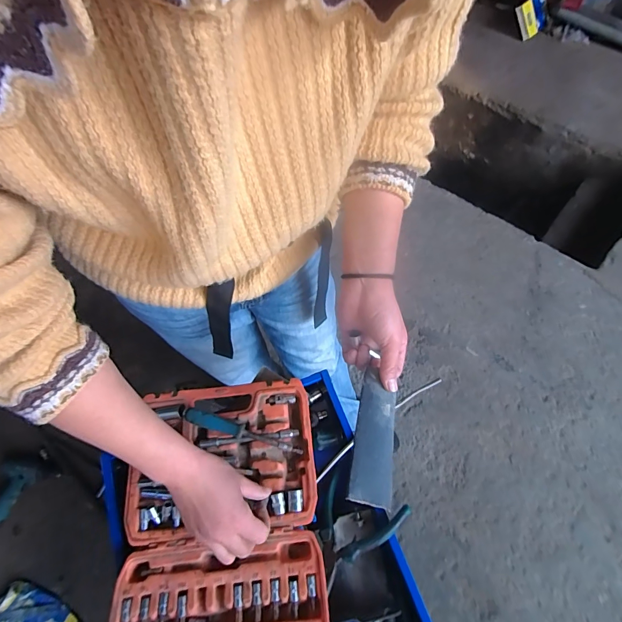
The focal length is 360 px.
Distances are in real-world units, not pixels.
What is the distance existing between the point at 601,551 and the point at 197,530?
123.9 centimetres

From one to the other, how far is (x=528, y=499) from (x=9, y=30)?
1.400 meters

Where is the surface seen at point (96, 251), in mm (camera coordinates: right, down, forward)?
(-204, -57, 354)

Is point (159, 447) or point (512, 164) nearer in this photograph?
point (159, 447)

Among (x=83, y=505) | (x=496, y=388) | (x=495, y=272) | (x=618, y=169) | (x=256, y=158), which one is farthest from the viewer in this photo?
(x=618, y=169)

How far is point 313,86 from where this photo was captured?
0.220 metres

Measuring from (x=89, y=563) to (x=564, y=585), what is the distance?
1319 mm

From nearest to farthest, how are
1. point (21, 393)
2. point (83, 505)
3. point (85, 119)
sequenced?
1. point (85, 119)
2. point (21, 393)
3. point (83, 505)

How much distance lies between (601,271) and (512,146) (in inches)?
40.25

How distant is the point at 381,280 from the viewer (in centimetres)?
38.2

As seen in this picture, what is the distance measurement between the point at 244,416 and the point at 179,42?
1.499ft

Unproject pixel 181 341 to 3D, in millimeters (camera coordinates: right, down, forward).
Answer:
(-213, 50, 606)

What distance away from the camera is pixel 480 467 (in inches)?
44.17

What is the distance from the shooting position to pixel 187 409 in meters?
0.509

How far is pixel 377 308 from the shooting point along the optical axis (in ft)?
1.255

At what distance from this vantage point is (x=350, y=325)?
0.418 metres

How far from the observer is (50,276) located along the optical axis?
12.15 inches

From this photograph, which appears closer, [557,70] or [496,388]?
[496,388]

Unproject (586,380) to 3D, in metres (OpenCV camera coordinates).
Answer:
(0.965, 0.245, 1.237)

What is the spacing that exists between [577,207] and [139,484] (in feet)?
7.296

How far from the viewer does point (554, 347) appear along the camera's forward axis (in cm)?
130.9

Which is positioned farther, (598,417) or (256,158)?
(598,417)

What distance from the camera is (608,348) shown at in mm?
1294
